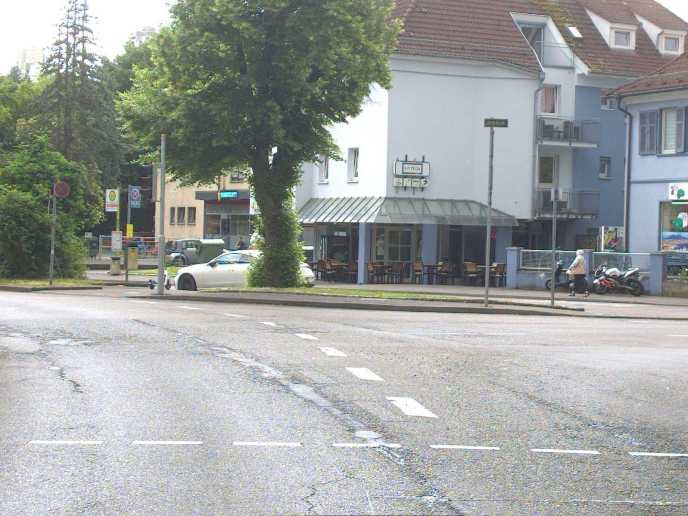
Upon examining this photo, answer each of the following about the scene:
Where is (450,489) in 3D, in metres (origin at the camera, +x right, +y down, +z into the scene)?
(0.64, 1.39, 8.89)

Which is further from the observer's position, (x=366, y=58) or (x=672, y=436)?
(x=366, y=58)

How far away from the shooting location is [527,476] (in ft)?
30.8

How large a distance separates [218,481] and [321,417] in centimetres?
311

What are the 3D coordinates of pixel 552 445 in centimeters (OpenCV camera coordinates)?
(154, 138, 1090)

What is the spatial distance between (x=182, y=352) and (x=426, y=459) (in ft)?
29.6

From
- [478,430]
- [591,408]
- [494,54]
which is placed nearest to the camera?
[478,430]

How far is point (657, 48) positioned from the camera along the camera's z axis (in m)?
62.7

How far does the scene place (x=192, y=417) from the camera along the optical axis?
11977 mm

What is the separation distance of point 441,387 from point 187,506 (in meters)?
7.23

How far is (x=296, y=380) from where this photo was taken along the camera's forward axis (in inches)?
605

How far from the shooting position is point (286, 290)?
121 ft

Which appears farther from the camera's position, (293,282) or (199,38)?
(293,282)

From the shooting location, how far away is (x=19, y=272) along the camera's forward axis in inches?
1725

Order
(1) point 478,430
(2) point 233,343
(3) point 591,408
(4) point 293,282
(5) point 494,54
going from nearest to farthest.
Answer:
(1) point 478,430 → (3) point 591,408 → (2) point 233,343 → (4) point 293,282 → (5) point 494,54

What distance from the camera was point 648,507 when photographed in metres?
8.42

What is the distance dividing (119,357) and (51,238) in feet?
89.7

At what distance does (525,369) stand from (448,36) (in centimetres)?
4173

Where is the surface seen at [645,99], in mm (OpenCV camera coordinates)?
(11110, -5812, 54118)

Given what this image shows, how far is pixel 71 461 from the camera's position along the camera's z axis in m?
9.52

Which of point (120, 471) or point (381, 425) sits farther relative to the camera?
point (381, 425)

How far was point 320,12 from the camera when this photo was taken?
36.7 meters

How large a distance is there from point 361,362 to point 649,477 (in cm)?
831
